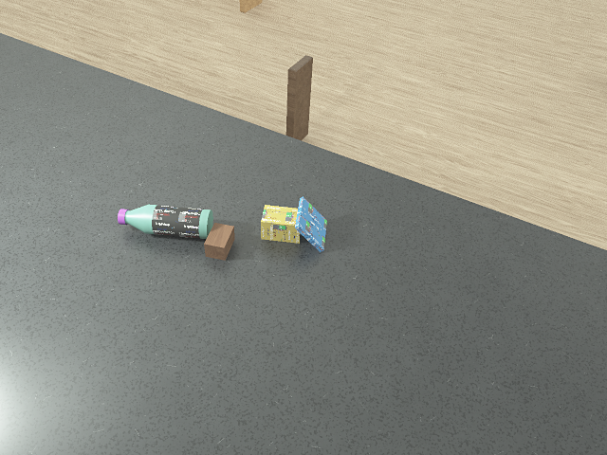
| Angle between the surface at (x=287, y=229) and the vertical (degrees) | 1° |
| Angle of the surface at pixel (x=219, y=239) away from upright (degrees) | 90° |
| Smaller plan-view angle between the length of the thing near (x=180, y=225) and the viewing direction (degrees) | 88° |
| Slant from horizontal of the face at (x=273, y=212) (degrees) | 0° |
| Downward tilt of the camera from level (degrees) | 45° |
